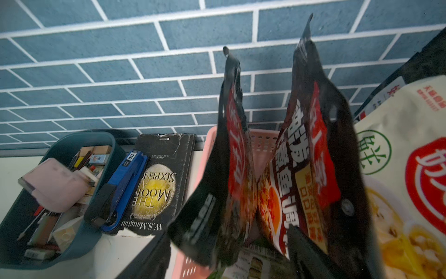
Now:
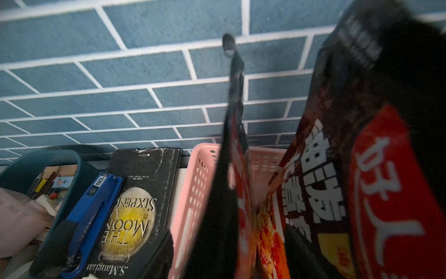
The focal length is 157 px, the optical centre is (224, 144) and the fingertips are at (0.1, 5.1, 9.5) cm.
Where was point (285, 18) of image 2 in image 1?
[282, 31]
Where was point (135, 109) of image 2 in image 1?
[164, 97]
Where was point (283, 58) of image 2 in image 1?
[281, 59]
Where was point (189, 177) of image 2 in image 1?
[204, 157]
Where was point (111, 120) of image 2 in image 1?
[143, 106]
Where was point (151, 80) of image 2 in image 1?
[182, 73]
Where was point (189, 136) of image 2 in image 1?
[204, 122]
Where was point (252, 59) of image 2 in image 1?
[258, 59]
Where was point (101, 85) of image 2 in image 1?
[143, 77]
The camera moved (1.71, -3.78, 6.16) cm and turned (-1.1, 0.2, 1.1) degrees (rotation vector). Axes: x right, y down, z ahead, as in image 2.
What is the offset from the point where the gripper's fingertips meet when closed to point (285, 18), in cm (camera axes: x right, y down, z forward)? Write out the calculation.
Same point in image 1: (282, 31)
Lens distortion: small
Without the rotation = (282, 31) rotated by (1.1, -0.2, -1.1) degrees = (280, 25)
Disparity in y = 25 - 18 = 7 px, too small to triangulate
Depth by eye ≈ 13.9 cm
Right of the camera ≈ 5.3 cm
Down from the camera ≈ -10.5 cm
From the fingertips = (right, down, depth) - fingertips = (5.3, -10.5, 13.9) - (0.1, 5.1, 9.5) = (5.2, -15.6, 4.4) cm
Would closing now pinch that exact spot? no
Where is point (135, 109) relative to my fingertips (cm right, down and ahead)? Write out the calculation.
Same point in image 1: (164, 97)
Lens distortion: small
Without the rotation = (164, 97) rotated by (1.1, -0.2, -1.1) degrees = (162, 95)
Disparity in x = 162 - 135 = 27 px
Pixels from centre = 162 - 224 = -62 px
Depth = (focal length × move right - pixels from centre × move ahead) / disparity = (157 × 1.71 - (-62) × 6.16) / 27 = (268.47 - (-381.92)) / 27 = 650.39 / 27 = 24.1 cm
Right of the camera ≈ -13.8 cm
Down from the camera ≈ -5.0 cm
From the fingertips = (right, down, depth) - fingertips = (-13.8, -5.0, 24.1) - (0.1, 5.1, 9.5) = (-13.9, -10.1, 14.6) cm
Would closing now pinch that exact spot? no
